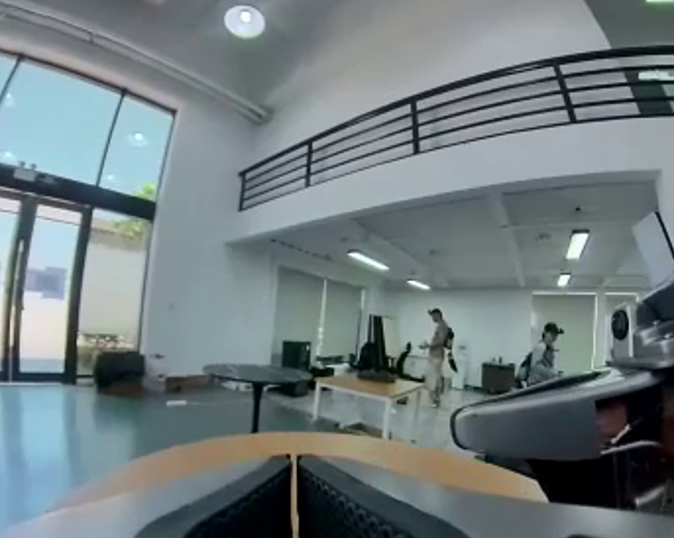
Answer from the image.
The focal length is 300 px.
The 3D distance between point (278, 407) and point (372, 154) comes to 3.4 metres.
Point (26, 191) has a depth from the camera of 2.4 metres.
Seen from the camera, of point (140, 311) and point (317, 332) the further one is point (317, 332).
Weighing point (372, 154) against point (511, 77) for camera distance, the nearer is point (511, 77).
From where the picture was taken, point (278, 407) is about 3.6 metres away.
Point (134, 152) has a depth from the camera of 3.6 metres.
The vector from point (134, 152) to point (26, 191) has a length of 1.6 metres.
